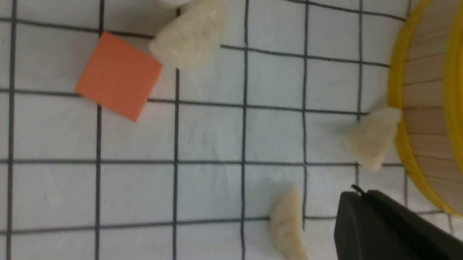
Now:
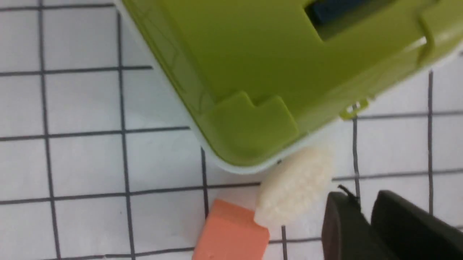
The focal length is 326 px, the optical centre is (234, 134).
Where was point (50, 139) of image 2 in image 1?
out of view
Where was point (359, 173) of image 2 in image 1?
[248, 45]
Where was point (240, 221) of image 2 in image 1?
[134, 48]
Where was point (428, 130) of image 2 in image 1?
[305, 19]
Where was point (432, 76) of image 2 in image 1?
out of view
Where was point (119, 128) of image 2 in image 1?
out of view
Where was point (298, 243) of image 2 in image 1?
[189, 100]
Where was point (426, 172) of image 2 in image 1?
[301, 55]
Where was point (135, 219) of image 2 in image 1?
[19, 50]
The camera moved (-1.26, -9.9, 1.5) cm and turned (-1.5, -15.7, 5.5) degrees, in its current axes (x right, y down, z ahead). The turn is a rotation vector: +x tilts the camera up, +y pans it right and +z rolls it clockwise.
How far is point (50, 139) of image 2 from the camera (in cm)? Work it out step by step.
Same point in image 1: out of view, so can't triangulate
Estimated depth ≈ 20.2 cm
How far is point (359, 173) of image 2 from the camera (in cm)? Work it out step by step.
Same point in image 1: (248, 45)
Lens distortion: small
With the camera's turn undone = (248, 45) rotated by (1.5, 15.7, -5.5) degrees = (331, 26)
Disparity in y = 26 - 173 = -147 px
Pixels from centre = 26 - 134 = -108 px
Depth = (focal length * move down - pixels from centre * move ahead) / disparity = (326 * (-9.9) - (-108) * 1.5) / (-147) = (-3227.4 - (-162)) / (-147) = -3065.4 / (-147) = 20.9 cm
